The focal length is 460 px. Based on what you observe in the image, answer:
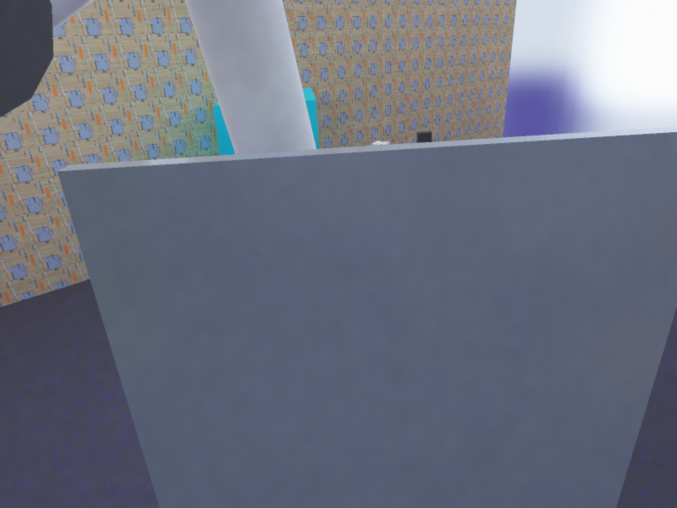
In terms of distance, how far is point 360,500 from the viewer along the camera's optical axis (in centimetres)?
51.6

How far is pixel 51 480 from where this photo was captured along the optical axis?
1.562m

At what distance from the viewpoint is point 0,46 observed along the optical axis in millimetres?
212

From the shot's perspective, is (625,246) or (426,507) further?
(426,507)

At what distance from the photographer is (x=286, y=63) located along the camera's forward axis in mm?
400

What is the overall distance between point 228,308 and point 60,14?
0.782 ft

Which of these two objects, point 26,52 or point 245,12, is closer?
point 26,52

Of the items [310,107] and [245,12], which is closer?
[245,12]

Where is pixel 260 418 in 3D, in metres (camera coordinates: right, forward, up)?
(-0.077, 0.456, -0.162)

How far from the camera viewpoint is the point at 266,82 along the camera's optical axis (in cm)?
39.5

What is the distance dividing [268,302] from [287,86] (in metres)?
0.190

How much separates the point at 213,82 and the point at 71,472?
1.691 m

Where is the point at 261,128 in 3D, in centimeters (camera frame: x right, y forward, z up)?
(-6.9, 41.2, 11.2)

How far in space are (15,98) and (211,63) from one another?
199 mm

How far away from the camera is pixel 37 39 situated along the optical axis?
220 mm

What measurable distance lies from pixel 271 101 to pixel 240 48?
0.157 ft

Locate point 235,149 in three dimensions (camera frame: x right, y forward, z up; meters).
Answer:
(-0.098, 0.443, 0.100)

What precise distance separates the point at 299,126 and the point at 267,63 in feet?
0.206

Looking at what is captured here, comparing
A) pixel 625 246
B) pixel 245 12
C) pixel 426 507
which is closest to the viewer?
pixel 245 12

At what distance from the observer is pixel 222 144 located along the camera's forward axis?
271.3 cm

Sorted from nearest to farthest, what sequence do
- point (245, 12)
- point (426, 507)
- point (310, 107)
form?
1. point (245, 12)
2. point (426, 507)
3. point (310, 107)

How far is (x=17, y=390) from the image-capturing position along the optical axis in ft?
6.533

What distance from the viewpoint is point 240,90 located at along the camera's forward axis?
1.297 feet
